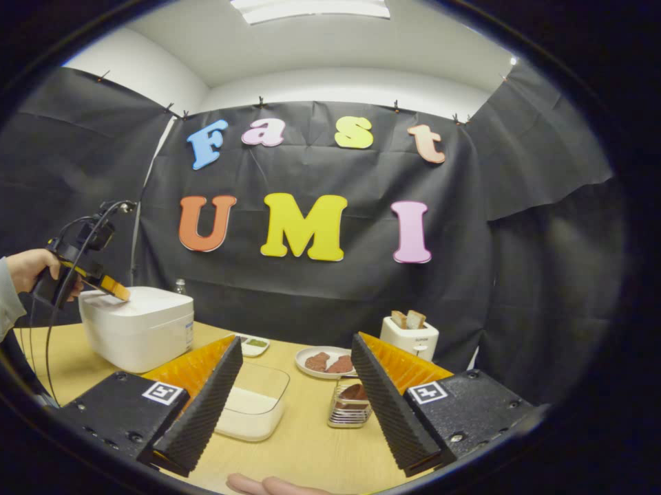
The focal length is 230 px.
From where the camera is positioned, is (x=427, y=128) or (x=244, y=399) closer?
(x=244, y=399)

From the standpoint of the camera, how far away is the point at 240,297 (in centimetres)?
89.1

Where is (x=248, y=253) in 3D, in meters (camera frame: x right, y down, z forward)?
(-0.362, 0.029, 0.923)

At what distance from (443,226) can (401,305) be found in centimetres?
44.7

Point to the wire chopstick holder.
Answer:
(351, 405)

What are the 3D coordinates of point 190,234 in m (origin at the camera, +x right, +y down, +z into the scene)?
(-0.680, -0.080, 0.918)

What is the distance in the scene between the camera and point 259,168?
98.1cm

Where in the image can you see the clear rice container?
(253, 405)

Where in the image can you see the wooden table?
(305, 447)

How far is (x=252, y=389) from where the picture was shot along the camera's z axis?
0.367 m

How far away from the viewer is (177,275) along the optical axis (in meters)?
0.879

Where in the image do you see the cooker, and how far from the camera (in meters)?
[139, 330], 0.295 meters

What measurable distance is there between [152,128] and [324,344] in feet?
5.540

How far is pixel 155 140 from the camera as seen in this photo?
0.878 m

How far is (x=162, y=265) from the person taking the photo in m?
0.891

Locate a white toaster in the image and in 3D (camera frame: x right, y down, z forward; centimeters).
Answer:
(411,335), at (21.4, 24.7, 49.3)

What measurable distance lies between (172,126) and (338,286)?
1592 mm

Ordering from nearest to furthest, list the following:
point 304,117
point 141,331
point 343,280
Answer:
point 141,331
point 343,280
point 304,117

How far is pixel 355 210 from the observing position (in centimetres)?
94.8

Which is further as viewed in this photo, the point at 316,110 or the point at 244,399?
the point at 316,110

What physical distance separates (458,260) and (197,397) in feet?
3.475

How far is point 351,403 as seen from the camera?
278 mm
